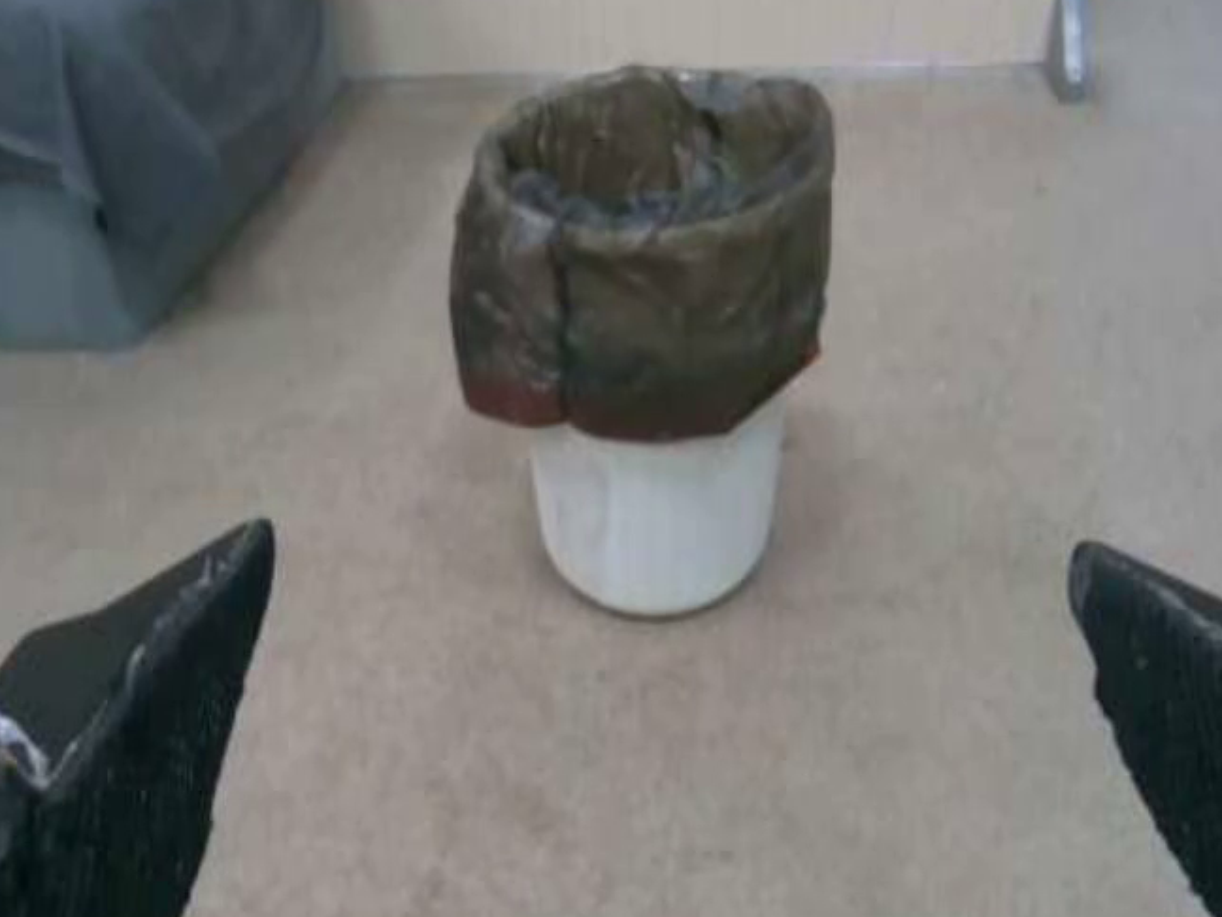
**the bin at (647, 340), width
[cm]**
Approximately 25 centimeters.

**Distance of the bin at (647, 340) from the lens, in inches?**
Approximately 23 inches.

